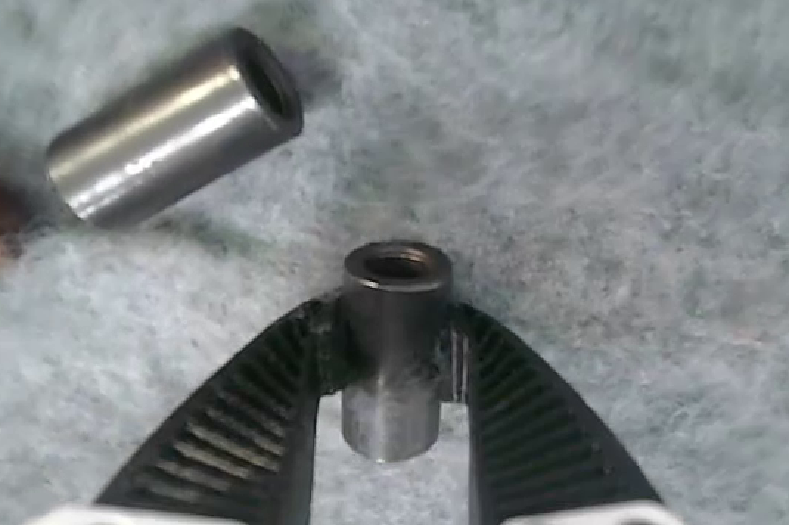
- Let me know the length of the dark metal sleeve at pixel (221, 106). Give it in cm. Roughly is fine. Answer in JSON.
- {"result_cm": 4}
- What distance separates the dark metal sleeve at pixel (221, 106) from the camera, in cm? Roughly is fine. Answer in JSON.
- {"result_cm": 9}
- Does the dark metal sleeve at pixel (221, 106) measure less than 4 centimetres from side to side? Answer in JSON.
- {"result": true}
